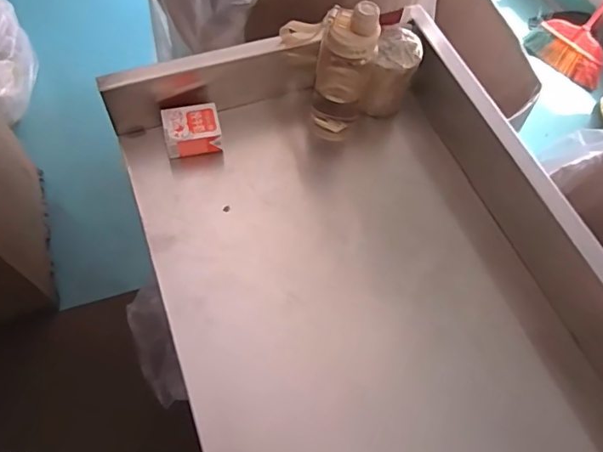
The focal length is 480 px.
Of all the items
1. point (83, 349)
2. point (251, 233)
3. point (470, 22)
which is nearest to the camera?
point (251, 233)

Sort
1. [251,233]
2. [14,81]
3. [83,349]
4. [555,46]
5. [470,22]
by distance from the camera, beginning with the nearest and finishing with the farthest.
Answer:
[251,233], [83,349], [470,22], [14,81], [555,46]

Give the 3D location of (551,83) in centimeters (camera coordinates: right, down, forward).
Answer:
(110.9, -63.3, 215.7)

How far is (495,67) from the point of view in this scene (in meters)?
1.297

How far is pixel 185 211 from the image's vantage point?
2.331 ft

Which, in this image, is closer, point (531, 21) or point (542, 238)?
point (542, 238)

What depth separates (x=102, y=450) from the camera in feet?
3.398

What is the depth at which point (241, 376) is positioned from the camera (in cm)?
60.4

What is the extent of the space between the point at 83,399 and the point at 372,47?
986 mm

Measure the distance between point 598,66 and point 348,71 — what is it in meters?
1.951

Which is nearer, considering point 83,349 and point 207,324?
point 207,324

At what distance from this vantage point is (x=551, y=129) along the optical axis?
6.918 feet

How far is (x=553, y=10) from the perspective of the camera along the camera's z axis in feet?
7.806

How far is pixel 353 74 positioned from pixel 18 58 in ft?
5.447

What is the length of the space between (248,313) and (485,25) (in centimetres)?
114.5

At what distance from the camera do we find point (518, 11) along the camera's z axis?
7.996ft

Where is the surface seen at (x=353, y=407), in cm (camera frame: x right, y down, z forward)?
(6.5, 23.1, 61.0)

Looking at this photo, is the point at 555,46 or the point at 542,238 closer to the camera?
the point at 542,238

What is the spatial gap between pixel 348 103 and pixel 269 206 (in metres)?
0.215

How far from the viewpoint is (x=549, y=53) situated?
88.09 inches

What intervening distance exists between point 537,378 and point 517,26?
2201 millimetres

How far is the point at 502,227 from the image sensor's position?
0.734 m

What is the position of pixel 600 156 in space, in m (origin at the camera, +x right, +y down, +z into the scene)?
(0.569, -0.132, 0.928)
